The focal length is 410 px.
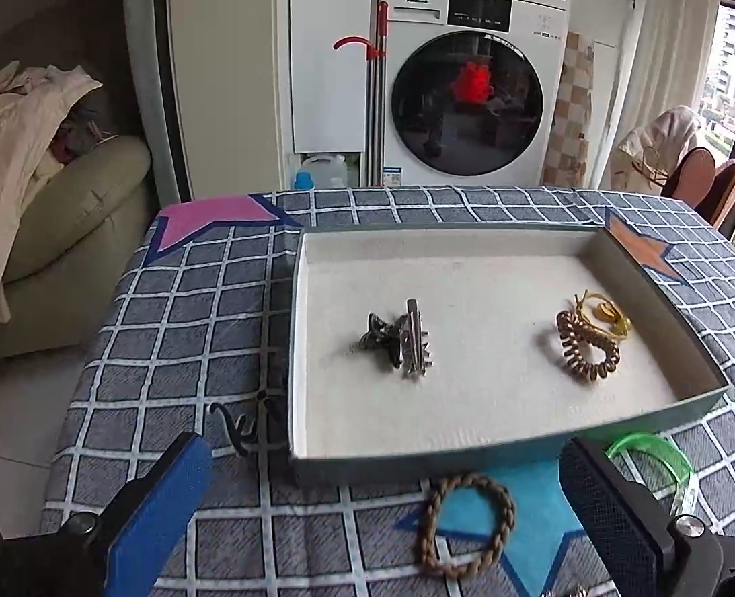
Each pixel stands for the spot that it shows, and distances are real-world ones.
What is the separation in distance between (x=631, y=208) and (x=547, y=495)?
0.461m

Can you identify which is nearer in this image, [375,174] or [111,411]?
[111,411]

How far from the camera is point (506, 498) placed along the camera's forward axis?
0.192 m

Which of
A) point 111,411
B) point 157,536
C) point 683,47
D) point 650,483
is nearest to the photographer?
point 157,536

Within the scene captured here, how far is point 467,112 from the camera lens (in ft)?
3.959

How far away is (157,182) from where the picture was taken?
1.044 meters

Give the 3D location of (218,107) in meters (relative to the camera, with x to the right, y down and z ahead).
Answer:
(-0.372, -0.475, 0.908)

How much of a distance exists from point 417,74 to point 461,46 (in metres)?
0.167

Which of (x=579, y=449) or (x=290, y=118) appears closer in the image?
(x=579, y=449)

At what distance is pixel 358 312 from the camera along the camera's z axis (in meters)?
0.311

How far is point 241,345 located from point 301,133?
3.805 feet

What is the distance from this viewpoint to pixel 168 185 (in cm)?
104.1

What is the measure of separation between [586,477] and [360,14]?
51.36 inches

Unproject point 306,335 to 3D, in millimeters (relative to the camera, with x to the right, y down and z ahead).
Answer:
(-43, 26, 293)

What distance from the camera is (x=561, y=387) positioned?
0.253 metres

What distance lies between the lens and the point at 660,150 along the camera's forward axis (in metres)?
0.885

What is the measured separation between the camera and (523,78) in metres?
1.135

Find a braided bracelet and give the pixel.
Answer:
[465,526]
